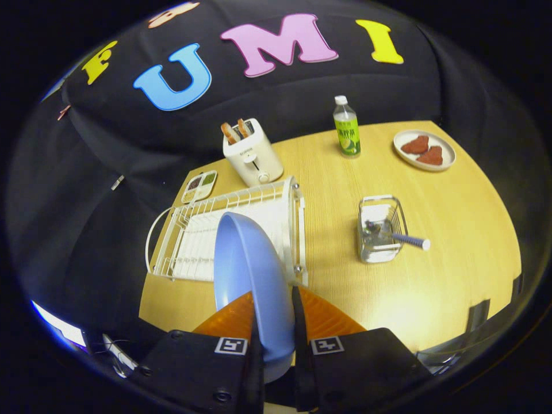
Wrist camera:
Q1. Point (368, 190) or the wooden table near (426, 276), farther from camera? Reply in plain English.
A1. Point (368, 190), by depth.

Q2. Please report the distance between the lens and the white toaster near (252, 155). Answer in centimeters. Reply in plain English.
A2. It's roughly 45.4 cm from the lens.

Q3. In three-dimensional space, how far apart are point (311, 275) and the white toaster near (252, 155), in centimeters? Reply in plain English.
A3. ~34.6 cm

